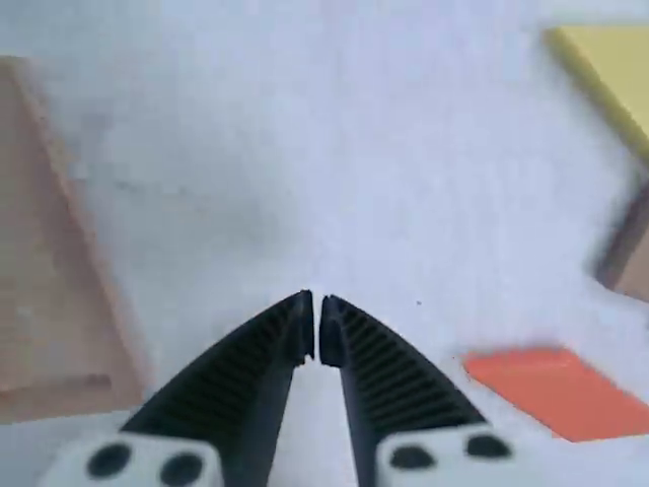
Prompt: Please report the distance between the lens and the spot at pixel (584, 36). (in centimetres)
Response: 12.1 centimetres or so.

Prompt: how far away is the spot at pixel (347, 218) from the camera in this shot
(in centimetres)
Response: 14.4 centimetres from the camera.

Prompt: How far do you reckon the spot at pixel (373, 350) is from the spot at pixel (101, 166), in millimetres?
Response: Just about 100 millimetres.

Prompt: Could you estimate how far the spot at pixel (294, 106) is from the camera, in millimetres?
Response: Approximately 133 millimetres.

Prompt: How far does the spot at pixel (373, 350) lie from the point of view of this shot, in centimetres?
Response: That's 10.5 centimetres.

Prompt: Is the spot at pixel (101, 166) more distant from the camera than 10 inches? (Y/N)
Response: N

